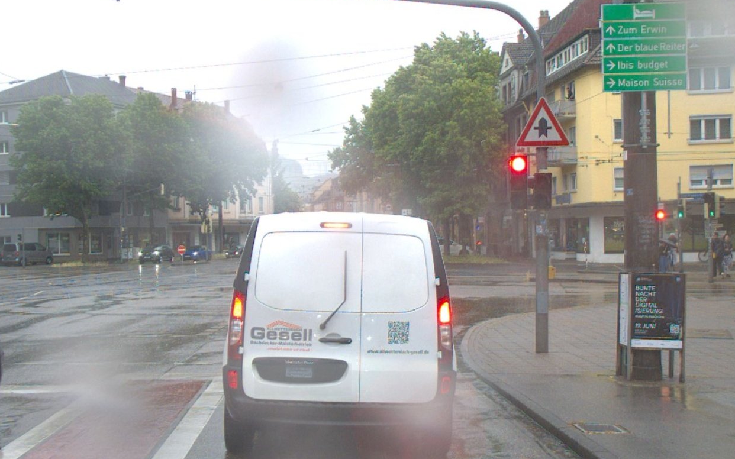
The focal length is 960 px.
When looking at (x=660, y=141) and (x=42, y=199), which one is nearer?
(x=660, y=141)

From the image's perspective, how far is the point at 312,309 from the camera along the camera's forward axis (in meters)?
6.82

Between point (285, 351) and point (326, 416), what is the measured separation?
0.53 metres

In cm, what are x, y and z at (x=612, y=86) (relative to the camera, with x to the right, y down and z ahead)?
(290, -162, 1143)

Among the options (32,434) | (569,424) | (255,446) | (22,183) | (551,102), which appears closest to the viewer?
(255,446)

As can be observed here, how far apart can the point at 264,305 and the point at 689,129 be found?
271 inches

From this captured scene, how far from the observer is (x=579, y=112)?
39.1ft

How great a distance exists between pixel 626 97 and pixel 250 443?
713 cm

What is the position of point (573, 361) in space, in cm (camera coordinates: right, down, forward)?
(291, 178, 1354)

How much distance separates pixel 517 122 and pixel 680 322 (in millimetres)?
4488

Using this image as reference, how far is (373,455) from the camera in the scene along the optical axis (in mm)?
6675

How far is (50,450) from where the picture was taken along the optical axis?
277 inches

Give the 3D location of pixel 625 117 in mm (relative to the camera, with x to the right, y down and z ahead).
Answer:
(3156, -1302, 11780)

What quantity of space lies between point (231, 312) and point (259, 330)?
235mm

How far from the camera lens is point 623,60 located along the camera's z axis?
38.0 feet

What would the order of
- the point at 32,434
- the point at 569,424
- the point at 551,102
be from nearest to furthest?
the point at 32,434
the point at 569,424
the point at 551,102

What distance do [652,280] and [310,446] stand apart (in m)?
6.35

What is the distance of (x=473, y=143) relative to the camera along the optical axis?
62469 millimetres

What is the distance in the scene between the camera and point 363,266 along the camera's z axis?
6843 mm

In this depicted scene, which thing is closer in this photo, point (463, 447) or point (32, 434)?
point (463, 447)

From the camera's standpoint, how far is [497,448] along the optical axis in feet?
22.1

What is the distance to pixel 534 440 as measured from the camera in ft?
25.7

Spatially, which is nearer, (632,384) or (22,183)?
(632,384)
